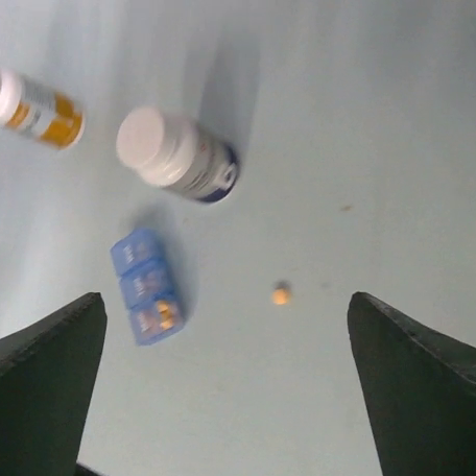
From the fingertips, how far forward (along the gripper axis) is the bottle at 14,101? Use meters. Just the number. 0.249
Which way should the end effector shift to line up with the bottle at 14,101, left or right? left
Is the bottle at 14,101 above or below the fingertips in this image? above
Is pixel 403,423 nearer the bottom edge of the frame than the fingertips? yes
